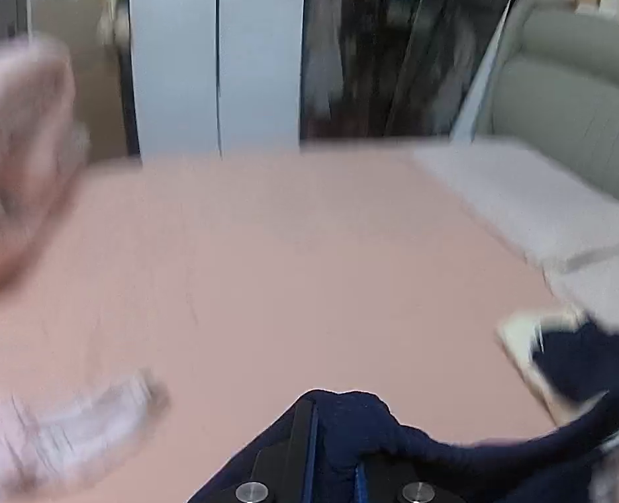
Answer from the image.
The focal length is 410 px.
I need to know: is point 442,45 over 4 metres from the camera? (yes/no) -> no
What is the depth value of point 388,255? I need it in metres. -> 0.726 metres
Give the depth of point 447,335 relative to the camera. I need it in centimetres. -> 55.0 centimetres
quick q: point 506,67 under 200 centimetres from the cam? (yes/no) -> yes
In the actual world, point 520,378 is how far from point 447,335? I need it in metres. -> 0.123 metres
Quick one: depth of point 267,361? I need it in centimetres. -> 50.3 centimetres
